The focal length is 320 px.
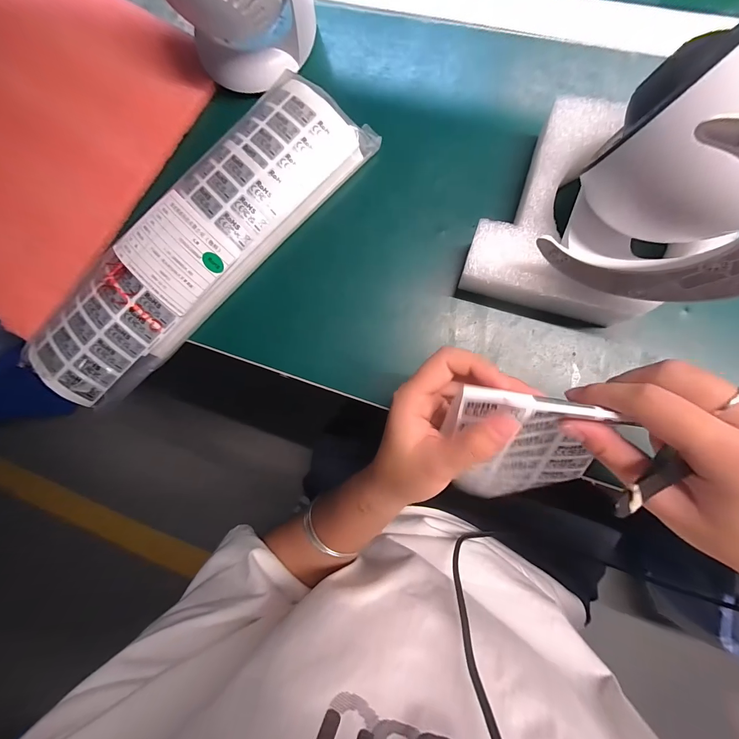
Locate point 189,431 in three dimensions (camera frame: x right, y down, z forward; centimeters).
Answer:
(-60.1, 20.7, 108.3)

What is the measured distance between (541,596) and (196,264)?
416 millimetres

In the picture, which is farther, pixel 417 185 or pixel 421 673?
pixel 417 185

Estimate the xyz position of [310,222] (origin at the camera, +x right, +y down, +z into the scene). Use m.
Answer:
(-0.054, -0.134, 0.296)

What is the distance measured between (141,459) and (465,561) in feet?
3.545

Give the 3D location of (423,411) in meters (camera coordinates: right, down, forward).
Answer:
(0.034, 0.026, 0.202)

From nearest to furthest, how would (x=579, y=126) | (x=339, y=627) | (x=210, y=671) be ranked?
1. (x=210, y=671)
2. (x=339, y=627)
3. (x=579, y=126)

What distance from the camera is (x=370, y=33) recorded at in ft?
1.004

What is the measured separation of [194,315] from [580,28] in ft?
1.363

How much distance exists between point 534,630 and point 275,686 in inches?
8.35

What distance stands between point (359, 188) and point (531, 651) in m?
0.386

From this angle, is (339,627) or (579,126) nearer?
(339,627)

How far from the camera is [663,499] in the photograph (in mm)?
162

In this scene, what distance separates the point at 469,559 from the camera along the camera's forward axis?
1.013 feet

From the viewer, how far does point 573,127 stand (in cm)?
23.3

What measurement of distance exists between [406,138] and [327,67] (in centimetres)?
10.3

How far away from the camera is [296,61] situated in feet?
0.986

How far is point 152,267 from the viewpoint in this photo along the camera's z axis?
0.889 feet

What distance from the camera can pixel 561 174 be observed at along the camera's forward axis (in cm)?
23.3

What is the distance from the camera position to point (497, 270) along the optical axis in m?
0.234

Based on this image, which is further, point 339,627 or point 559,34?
point 559,34

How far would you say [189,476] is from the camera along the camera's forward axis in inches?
46.04

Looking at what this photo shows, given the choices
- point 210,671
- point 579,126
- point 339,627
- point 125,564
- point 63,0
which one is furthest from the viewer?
point 125,564
